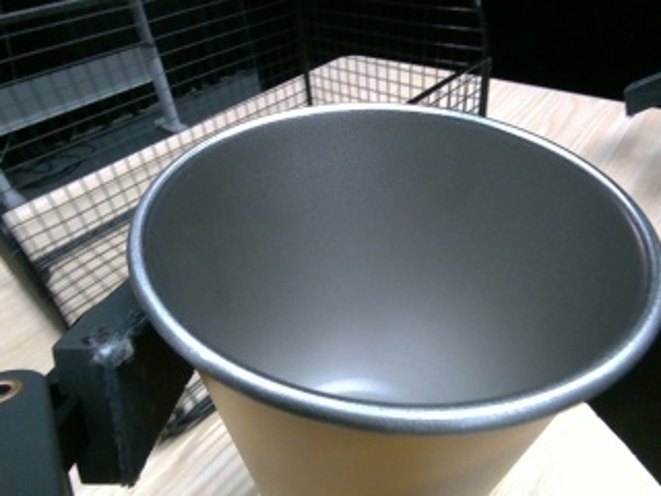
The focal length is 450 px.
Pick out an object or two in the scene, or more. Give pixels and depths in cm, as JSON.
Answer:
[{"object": "cup", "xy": [393, 311], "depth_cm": 12.8}]

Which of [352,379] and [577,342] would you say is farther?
[352,379]

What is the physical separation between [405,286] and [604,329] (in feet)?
0.195

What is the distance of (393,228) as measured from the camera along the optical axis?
116mm

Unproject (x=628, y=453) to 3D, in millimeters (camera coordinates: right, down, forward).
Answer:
(137, 94, 203)

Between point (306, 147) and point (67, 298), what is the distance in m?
0.288

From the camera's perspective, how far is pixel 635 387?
2.87 inches

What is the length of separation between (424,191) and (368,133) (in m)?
0.019

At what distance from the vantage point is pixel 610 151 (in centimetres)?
40.4

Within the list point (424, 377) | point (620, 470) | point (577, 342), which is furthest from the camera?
point (620, 470)

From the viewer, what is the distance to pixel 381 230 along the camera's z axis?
0.384ft

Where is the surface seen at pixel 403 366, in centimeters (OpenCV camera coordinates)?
(2.1, 3.5, 13.0)

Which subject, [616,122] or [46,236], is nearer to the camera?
[46,236]

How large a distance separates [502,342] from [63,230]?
395 mm

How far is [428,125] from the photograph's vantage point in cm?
10.0

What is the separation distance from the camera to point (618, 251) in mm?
72

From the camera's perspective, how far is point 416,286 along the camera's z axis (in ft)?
0.399

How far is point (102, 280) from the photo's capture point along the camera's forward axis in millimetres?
330
